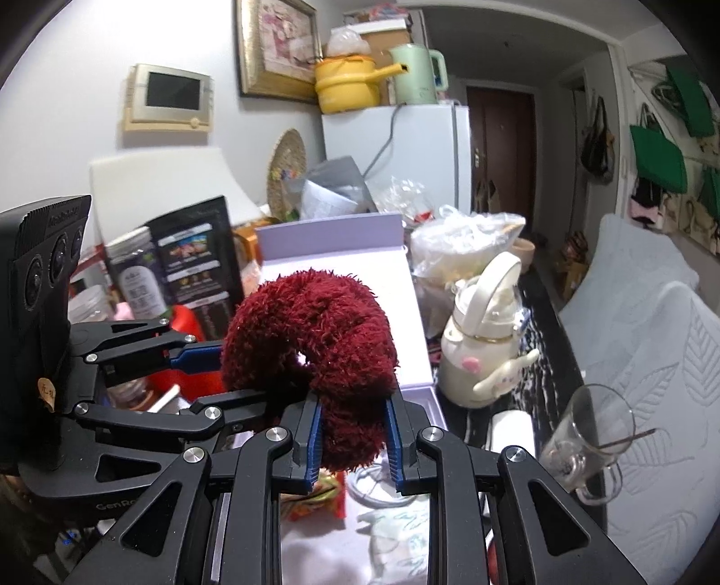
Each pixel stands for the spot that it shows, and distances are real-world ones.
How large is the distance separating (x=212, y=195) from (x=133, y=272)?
34.9cm

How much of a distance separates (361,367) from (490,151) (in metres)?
3.755

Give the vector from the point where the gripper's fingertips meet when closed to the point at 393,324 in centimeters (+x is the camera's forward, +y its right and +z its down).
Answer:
(21.2, 4.7, -1.5)

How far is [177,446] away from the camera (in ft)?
0.257

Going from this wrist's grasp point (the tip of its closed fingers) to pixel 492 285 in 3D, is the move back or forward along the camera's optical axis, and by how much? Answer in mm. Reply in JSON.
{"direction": "forward", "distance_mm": 101}

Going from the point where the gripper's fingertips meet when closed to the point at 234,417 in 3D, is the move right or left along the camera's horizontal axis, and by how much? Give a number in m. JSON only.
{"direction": "left", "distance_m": 0.051}

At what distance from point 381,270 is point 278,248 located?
160 mm

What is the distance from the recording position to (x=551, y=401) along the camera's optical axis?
304 mm

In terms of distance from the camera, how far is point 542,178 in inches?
102.12

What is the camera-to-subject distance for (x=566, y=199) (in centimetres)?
211.1

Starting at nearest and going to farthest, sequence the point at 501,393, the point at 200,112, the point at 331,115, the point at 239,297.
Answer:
the point at 501,393 → the point at 239,297 → the point at 200,112 → the point at 331,115

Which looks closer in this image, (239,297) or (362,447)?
(362,447)

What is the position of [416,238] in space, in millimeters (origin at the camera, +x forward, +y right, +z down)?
(390, 91, -101)

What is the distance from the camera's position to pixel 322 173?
0.500 meters

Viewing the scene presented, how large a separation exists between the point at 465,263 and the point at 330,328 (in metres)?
0.316

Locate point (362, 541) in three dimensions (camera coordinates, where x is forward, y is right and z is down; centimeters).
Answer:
(19.6, 0.8, 22.5)

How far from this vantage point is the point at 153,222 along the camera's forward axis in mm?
304

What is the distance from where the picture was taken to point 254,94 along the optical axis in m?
0.579

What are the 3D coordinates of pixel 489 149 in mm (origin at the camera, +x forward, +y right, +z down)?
(2772, 1702, -1988)

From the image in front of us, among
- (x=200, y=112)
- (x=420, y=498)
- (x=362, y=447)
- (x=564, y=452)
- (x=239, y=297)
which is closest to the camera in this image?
(x=362, y=447)

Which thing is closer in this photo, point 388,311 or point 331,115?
point 388,311

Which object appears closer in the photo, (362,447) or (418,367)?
(362,447)

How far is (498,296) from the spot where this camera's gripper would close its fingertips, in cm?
19.6

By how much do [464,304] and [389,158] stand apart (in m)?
0.734

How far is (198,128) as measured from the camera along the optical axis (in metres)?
0.439

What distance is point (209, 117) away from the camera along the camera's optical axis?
1.497 feet

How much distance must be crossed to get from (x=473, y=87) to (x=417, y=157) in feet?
9.945
